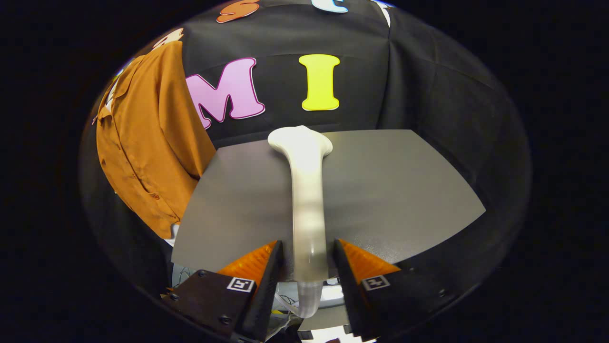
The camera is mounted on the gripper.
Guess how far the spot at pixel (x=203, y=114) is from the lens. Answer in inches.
Somewhere near 19.5 inches.

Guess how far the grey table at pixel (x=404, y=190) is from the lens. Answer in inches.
Somewhere near 7.9 inches.

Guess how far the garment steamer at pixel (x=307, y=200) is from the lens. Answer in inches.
Somewhere near 6.7 inches.

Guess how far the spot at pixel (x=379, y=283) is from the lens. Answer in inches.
Somewhere near 2.4 inches.

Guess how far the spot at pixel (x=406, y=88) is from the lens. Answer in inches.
Somewhere near 19.0 inches.

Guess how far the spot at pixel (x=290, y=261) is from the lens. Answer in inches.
Somewhere near 5.6 inches.

